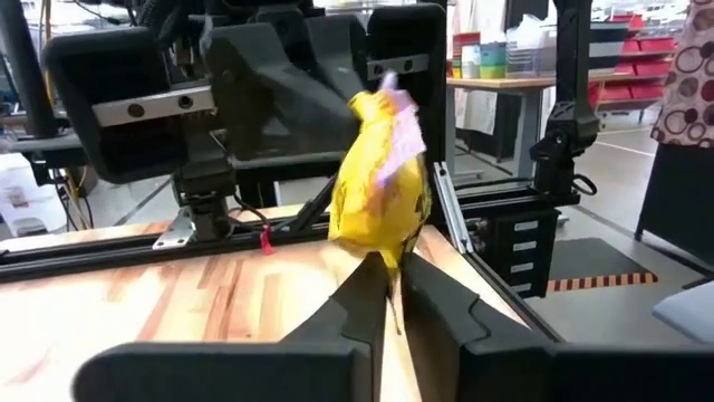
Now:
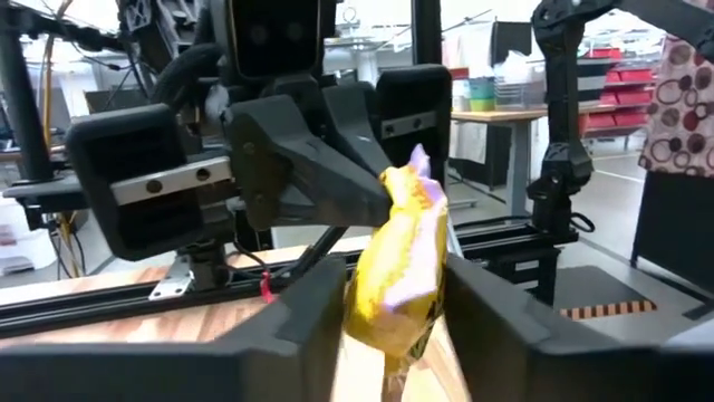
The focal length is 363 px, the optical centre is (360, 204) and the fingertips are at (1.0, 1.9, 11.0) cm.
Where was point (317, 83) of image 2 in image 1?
[302, 14]
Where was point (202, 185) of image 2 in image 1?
[185, 114]
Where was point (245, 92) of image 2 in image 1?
[229, 21]
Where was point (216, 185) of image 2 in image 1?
[200, 116]
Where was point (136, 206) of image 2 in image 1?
[119, 129]
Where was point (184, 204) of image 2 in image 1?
[169, 133]
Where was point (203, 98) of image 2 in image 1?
[197, 39]
